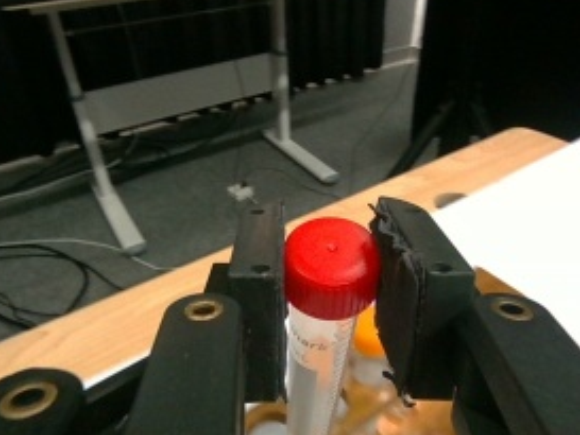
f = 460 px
depth of point [58, 378]: 6 cm.
estimated 3D distance, point [353, 32] to point [58, 378]: 263 cm.
distance from camera to point [434, 255]: 8 cm.
depth order point [124, 155] vs point [428, 338] - farther: Point [124, 155].
depth to point [130, 115]: 162 cm.
point [132, 88] vs point [353, 32] nearer: Point [132, 88].
